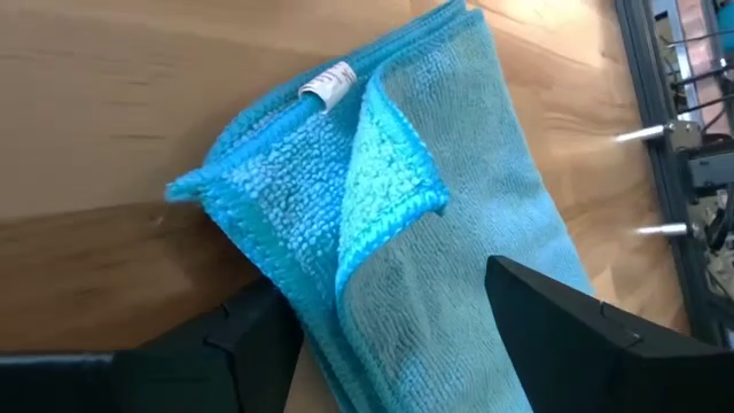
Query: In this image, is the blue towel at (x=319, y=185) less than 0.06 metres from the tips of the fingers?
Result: yep
